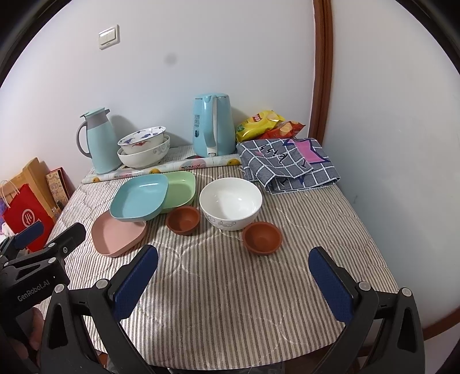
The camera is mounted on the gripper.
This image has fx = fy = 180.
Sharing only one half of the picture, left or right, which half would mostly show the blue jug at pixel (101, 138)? Left
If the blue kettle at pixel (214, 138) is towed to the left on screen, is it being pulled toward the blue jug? Yes
